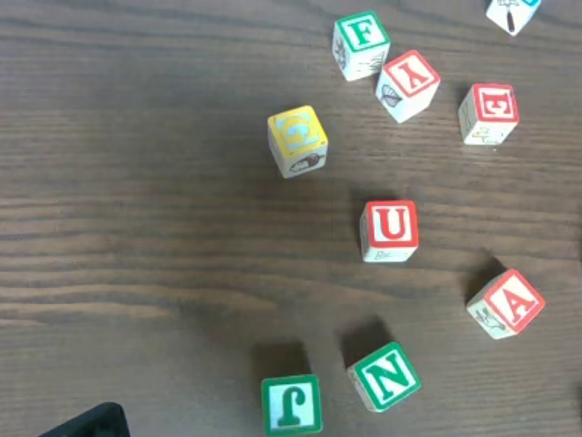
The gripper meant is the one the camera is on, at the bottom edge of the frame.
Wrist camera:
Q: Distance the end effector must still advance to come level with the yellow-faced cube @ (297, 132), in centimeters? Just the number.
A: 23
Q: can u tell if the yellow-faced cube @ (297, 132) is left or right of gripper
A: left
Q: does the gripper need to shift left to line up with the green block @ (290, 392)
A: yep
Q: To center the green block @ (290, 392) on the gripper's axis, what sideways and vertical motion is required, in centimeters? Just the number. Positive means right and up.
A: -4, -10
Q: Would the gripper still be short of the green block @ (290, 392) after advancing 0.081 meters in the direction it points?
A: yep
